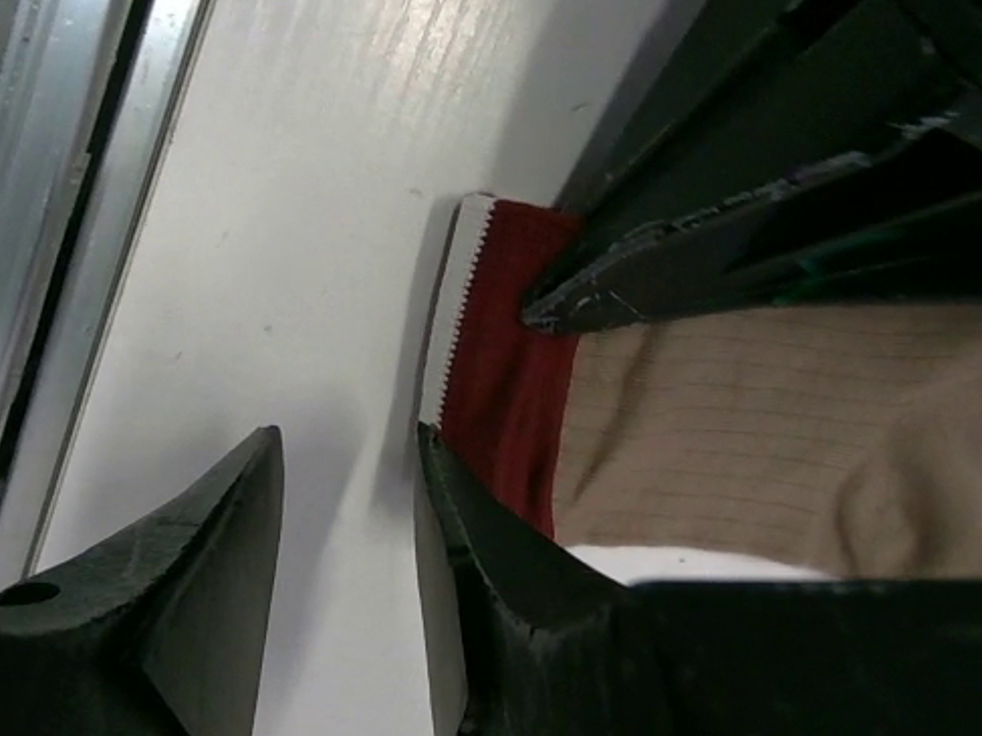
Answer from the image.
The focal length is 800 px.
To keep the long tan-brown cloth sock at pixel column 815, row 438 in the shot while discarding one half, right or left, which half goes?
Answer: left
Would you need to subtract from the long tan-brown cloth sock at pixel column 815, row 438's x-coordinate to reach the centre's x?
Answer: yes
